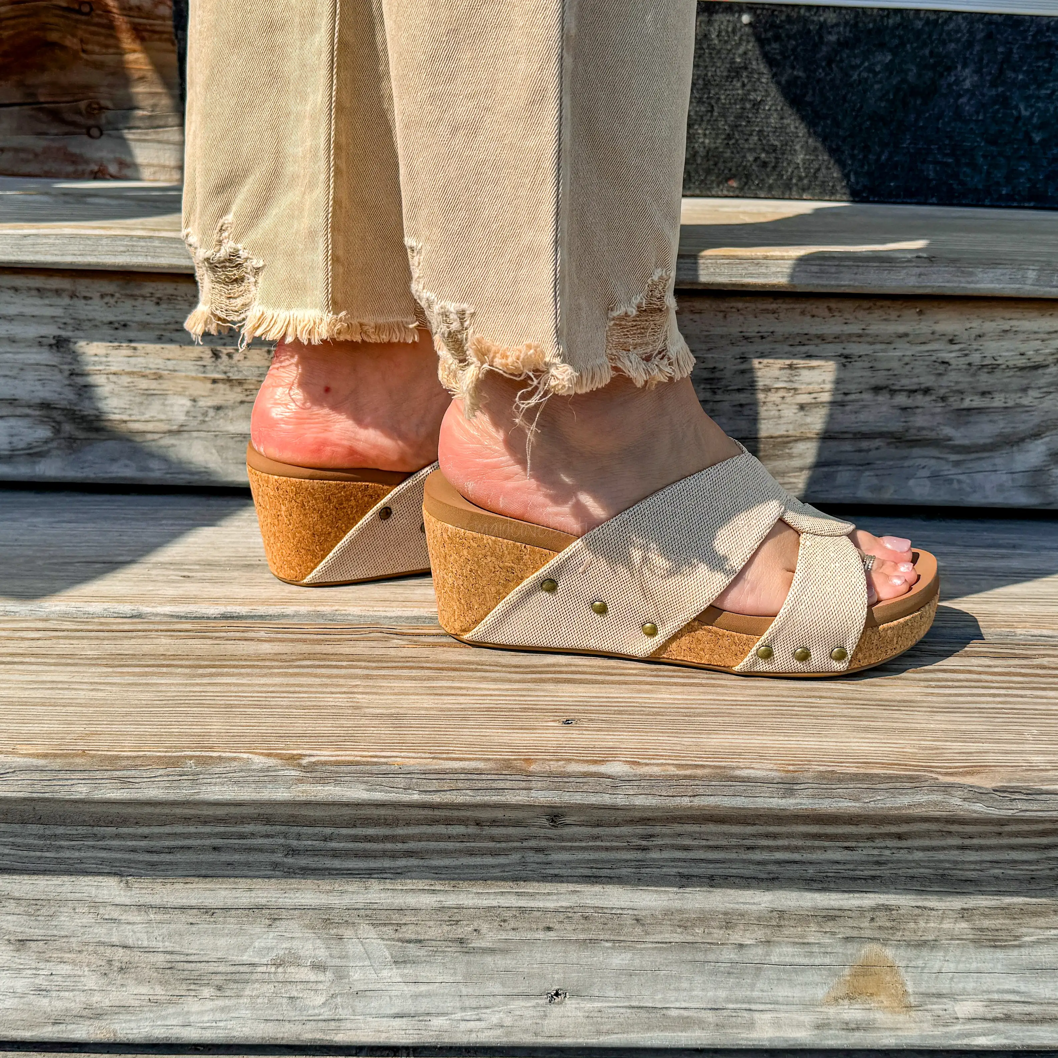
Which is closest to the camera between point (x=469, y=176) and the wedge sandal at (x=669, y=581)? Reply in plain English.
The closer one is point (x=469, y=176).
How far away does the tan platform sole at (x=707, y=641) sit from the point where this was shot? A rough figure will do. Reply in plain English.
The camera is 70 centimeters from the tan platform sole at (x=707, y=641).
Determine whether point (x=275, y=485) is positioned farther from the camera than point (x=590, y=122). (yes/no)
yes
